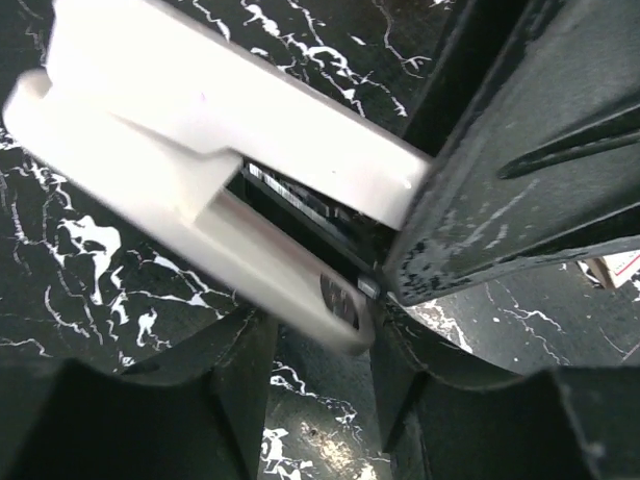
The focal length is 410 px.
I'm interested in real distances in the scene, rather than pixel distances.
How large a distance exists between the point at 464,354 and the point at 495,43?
81mm

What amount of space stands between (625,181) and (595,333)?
24.7cm

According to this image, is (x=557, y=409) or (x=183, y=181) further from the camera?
(x=183, y=181)

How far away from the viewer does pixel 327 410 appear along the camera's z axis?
260mm

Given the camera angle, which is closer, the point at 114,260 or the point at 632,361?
the point at 114,260

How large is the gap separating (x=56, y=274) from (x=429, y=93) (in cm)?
25.1

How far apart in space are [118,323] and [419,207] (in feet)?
0.76

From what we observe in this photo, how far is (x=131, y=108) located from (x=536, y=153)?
8.3cm

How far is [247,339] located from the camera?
9.6cm

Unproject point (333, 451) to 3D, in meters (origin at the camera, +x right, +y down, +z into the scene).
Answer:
(0.009, 0.136, 0.258)

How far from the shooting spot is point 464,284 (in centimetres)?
9.5

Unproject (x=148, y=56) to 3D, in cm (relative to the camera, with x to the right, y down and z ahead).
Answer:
(-3.3, -3.6, 7.9)

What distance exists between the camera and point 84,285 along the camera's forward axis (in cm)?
25.6

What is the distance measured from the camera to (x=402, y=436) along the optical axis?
3.41 inches

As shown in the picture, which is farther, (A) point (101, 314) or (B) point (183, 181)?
(A) point (101, 314)

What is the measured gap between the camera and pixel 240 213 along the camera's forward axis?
0.11 m

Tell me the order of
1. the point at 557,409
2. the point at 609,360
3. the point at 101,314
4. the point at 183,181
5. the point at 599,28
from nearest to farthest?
the point at 557,409 → the point at 599,28 → the point at 183,181 → the point at 101,314 → the point at 609,360

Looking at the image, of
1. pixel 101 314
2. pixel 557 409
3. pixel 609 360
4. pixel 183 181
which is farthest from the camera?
pixel 609 360

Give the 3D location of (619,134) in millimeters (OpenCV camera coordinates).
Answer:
(59, -21, 78)

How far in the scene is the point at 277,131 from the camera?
8.5cm

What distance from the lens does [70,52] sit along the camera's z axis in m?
0.08

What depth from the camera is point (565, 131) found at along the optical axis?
3.06 inches

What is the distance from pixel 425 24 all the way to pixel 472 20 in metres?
0.21
